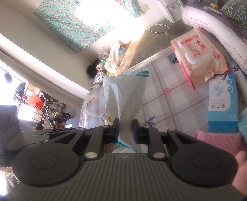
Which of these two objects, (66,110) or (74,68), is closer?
(74,68)

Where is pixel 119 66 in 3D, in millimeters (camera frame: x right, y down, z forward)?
(-80, -376, 1524)

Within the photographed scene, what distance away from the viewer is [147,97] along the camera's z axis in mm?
355

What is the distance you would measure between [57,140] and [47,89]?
71.16 inches

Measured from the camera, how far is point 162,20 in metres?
1.348

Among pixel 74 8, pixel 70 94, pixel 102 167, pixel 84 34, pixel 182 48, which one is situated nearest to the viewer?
pixel 102 167

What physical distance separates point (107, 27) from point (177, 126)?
64.86 inches

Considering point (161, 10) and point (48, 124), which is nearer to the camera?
point (161, 10)

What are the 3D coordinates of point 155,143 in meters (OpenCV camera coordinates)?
(0.020, 0.032, 0.070)

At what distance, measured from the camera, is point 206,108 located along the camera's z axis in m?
0.218

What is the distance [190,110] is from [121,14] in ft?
5.129

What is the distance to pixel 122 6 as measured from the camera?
47.44 inches

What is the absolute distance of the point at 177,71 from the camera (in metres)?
0.316

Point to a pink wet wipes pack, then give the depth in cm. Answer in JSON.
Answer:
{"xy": [199, 55], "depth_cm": 22.3}

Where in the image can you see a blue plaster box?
(222, 99)

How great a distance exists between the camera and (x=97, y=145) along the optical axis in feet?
0.220

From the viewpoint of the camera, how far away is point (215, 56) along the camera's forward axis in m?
0.191

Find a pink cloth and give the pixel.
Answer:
(219, 139)

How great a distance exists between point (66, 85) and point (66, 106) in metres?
0.810

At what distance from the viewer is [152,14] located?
1.294 metres
